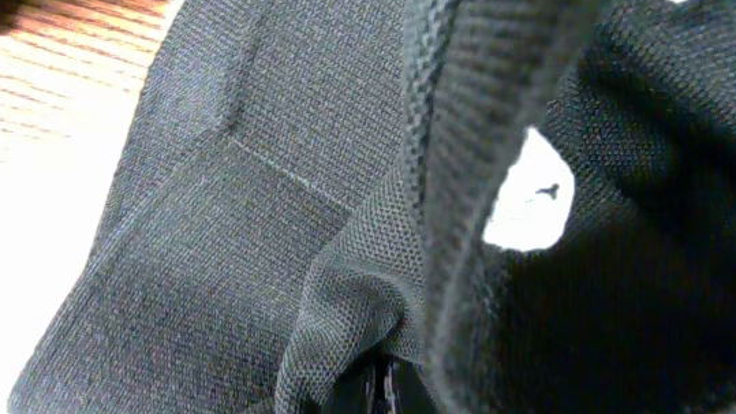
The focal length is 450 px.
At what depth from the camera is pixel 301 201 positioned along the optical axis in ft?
0.29

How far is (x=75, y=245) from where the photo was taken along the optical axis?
0.11 m

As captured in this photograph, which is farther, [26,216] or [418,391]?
[26,216]

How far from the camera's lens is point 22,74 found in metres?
0.10

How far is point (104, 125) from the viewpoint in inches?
4.09

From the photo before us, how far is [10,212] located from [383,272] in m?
0.10

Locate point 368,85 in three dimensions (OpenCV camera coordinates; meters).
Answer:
(0.000, -0.023, 0.084)

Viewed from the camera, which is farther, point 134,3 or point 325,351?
point 134,3

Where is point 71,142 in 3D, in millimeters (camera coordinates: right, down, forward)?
(-70, -15, 106)

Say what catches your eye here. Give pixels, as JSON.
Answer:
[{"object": "black fabric", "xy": [357, 312]}, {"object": "ribbed collar", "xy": [492, 93]}]

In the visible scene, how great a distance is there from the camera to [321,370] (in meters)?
0.07

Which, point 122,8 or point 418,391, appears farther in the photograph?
point 122,8

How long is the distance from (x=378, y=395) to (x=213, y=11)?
80 millimetres

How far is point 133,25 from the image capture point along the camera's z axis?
9.9 centimetres

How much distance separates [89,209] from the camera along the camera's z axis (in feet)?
0.35

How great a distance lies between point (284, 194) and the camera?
8.9 cm

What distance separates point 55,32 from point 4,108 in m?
0.02
